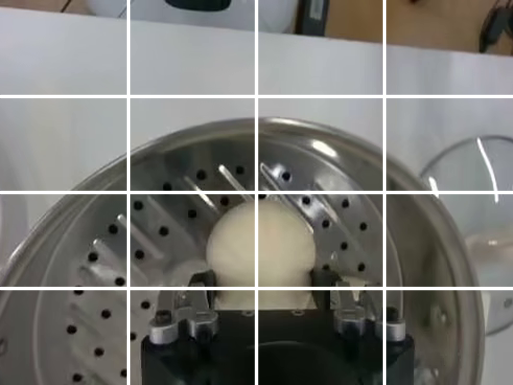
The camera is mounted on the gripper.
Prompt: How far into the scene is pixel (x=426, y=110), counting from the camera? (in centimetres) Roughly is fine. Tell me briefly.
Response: Roughly 47cm.

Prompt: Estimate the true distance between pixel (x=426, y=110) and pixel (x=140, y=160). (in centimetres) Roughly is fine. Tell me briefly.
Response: Around 42cm.

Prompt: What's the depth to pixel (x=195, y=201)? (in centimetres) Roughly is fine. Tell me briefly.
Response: Depth: 24cm.

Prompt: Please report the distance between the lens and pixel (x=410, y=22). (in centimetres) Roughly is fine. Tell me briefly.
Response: Depth: 124cm.

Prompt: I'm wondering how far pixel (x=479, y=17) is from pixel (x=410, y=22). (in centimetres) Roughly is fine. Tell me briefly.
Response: My estimate is 30cm.

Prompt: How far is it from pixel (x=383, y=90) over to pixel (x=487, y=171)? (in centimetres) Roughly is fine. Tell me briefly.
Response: I get 20cm.

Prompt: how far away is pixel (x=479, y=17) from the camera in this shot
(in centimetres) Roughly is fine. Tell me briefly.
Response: I'd estimate 131cm.

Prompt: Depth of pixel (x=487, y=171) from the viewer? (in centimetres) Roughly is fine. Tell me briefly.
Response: Close to 49cm.

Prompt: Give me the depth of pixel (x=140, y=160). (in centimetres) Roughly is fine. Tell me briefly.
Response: It's roughly 17cm from the lens.

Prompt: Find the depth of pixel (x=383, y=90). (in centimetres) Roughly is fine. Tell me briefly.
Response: 45cm from the camera.

